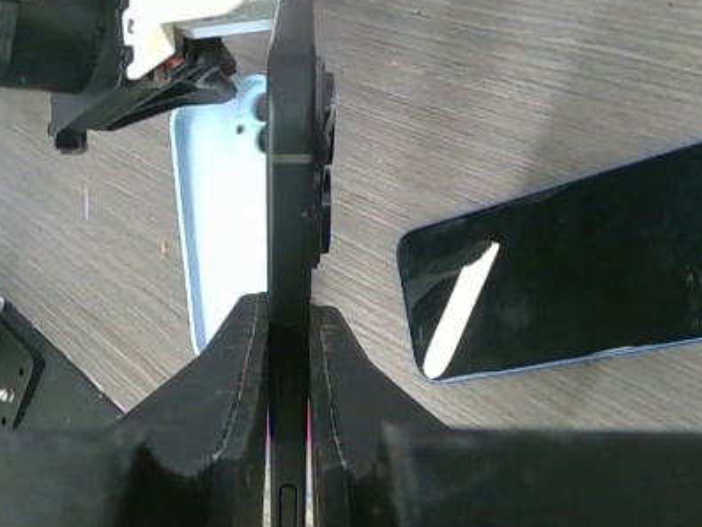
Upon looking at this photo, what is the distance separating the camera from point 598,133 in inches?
11.29

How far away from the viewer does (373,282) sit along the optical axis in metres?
0.337

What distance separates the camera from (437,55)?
0.328 m

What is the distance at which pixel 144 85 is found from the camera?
0.779ft

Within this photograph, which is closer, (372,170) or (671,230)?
(671,230)

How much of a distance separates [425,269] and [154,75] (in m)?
0.147

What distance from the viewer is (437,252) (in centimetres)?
31.4

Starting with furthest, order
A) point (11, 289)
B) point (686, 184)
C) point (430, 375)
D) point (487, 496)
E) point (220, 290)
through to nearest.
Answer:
point (11, 289) > point (220, 290) > point (430, 375) > point (686, 184) > point (487, 496)

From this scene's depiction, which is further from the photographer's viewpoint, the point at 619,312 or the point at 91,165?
the point at 91,165

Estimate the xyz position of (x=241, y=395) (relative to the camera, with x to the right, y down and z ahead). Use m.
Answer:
(-0.014, 0.017, 0.090)

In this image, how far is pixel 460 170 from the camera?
1.042 feet

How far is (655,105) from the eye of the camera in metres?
0.276

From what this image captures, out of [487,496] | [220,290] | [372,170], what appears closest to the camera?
[487,496]

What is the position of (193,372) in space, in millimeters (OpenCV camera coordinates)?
(-22, 15, 97)

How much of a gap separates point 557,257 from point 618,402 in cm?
6.0

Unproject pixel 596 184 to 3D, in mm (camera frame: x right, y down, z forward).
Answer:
(97, -31, 280)

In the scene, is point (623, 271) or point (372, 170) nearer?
point (623, 271)

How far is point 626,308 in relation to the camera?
0.270m

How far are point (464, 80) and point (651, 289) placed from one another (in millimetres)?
124

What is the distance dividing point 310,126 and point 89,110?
0.182 meters

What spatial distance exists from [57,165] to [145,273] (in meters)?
0.129

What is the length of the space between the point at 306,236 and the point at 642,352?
7.90 inches

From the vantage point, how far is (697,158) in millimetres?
260
